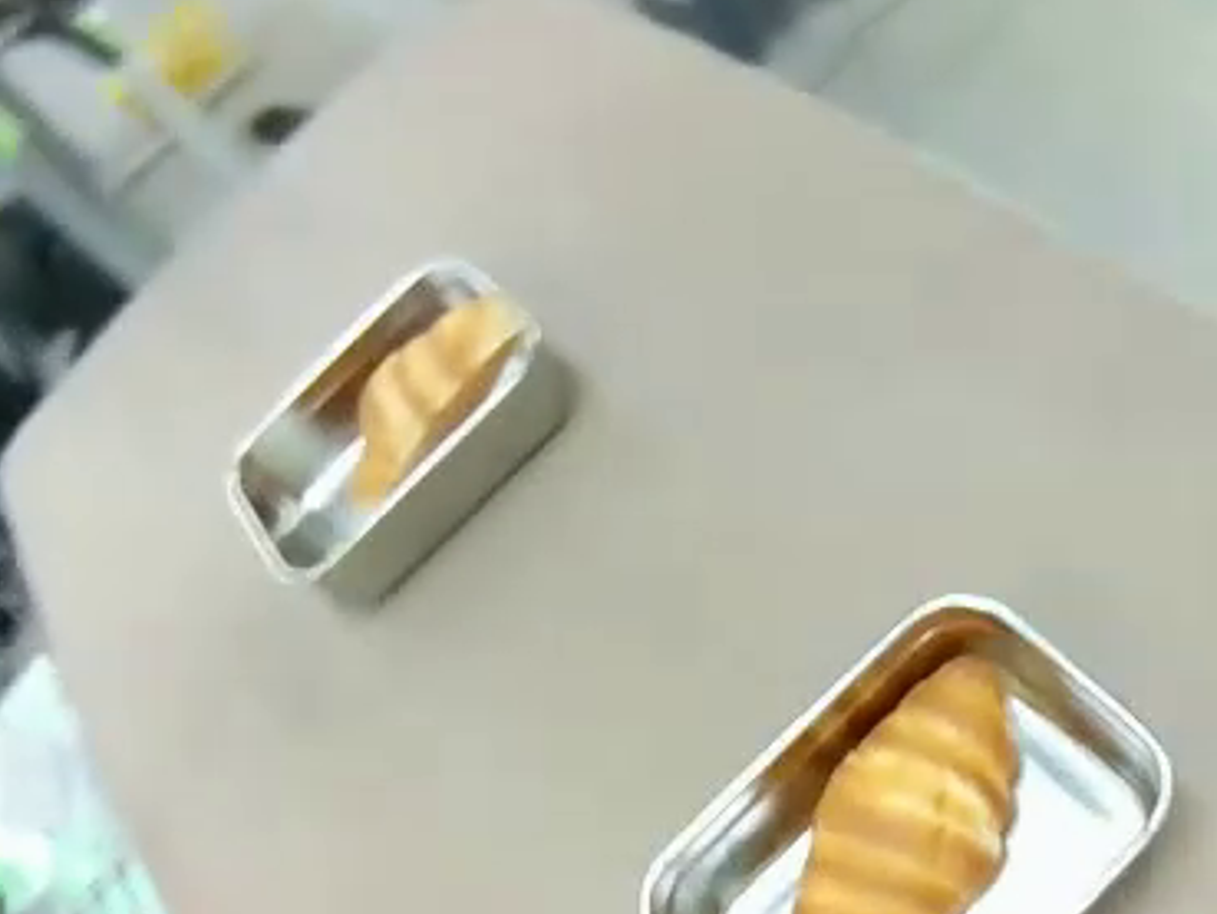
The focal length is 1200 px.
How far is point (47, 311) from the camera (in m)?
2.217
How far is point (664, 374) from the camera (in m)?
0.620
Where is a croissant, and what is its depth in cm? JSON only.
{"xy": [911, 816], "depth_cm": 43.1}
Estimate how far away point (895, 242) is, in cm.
60.2
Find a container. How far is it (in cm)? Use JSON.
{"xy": [1096, 773], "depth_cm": 45.7}
